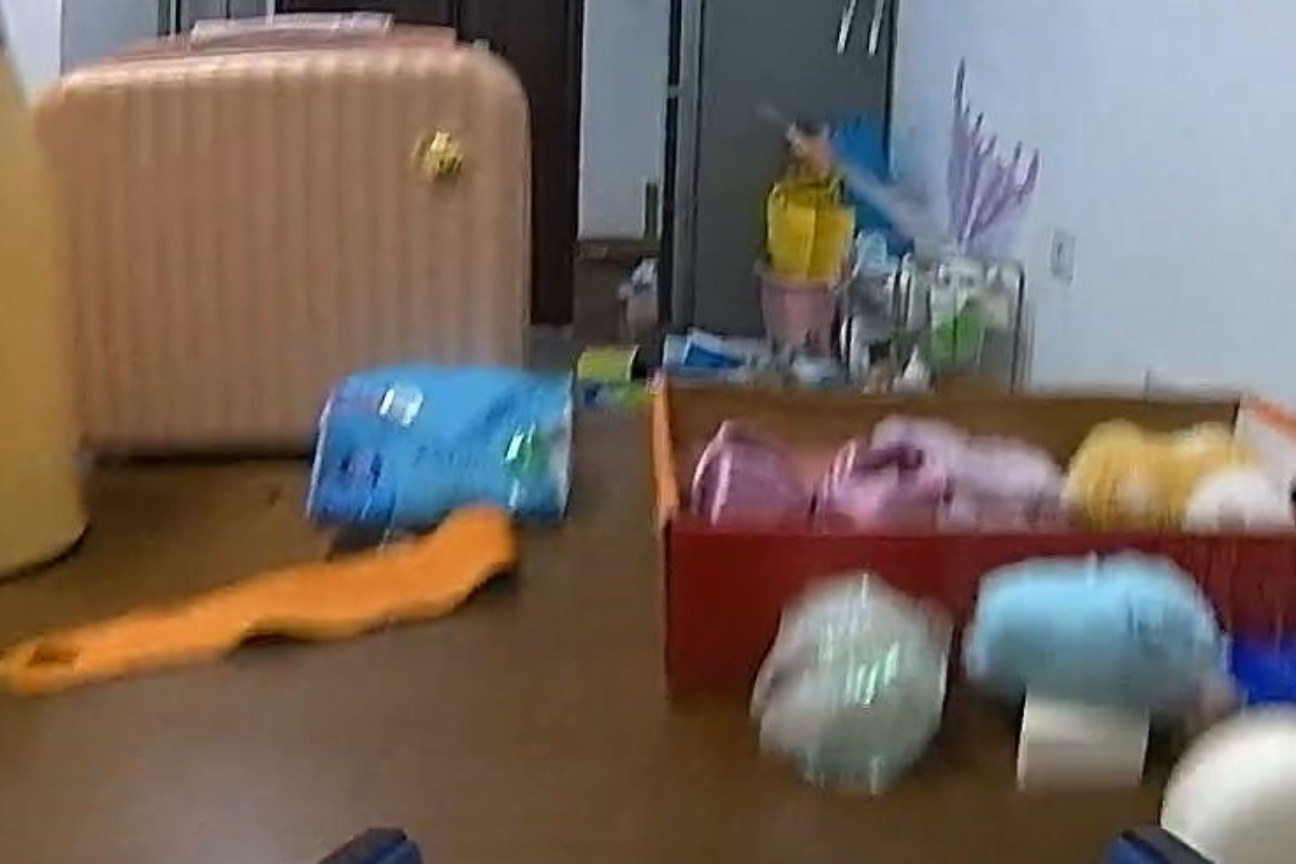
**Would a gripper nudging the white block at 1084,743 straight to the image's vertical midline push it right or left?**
Left.

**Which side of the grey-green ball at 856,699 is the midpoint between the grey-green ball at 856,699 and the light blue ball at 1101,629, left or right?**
Right.

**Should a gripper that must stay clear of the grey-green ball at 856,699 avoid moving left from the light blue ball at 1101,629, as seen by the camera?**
Yes.

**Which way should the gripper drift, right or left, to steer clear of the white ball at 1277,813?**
Left.

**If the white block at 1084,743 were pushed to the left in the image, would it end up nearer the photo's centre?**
Yes.

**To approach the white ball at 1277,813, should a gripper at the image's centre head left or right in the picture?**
Right.

